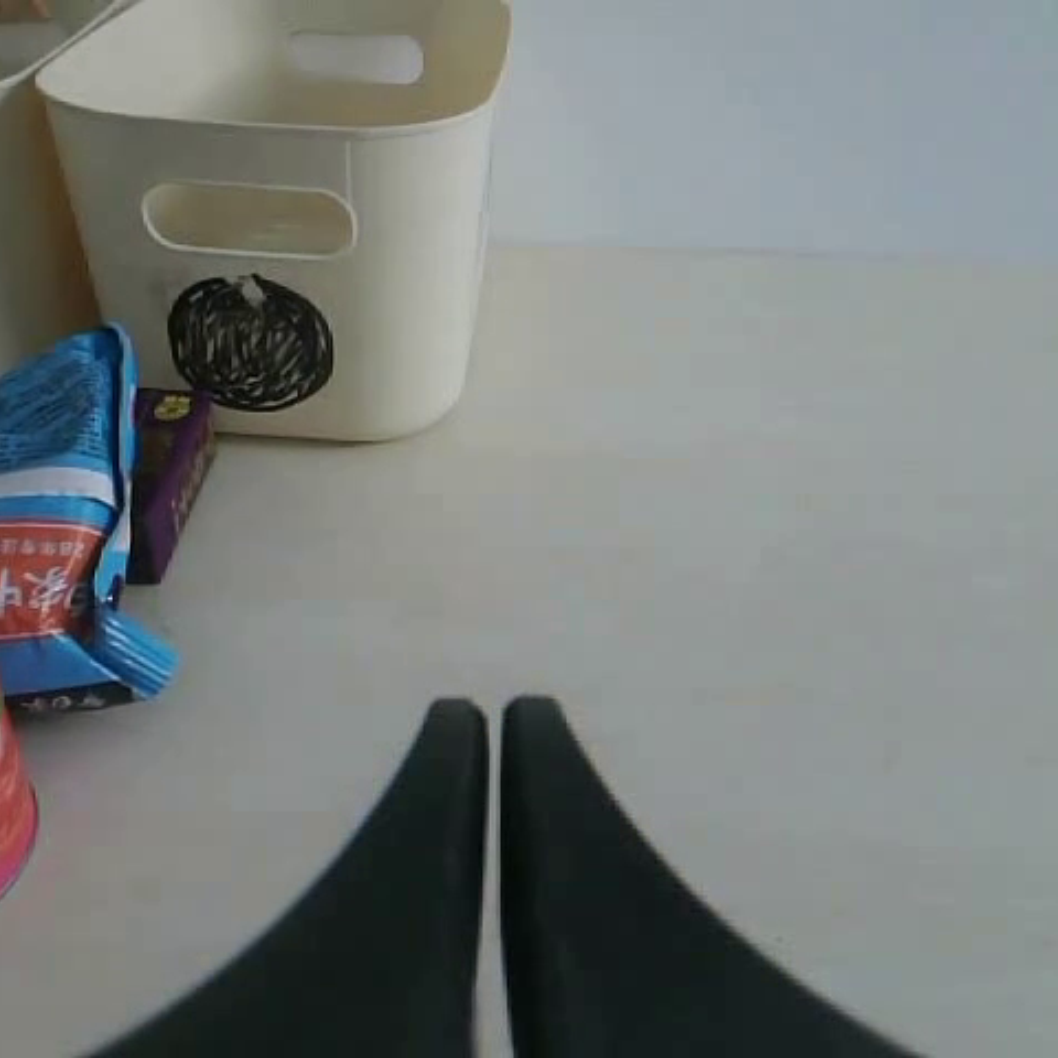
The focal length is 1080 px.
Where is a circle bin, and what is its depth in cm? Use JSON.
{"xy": [276, 159], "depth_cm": 38.9}
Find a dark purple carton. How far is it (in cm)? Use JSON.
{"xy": [173, 419], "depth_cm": 43.2}
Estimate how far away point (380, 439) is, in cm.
47.4
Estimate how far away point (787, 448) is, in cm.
48.5
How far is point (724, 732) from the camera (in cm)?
34.8
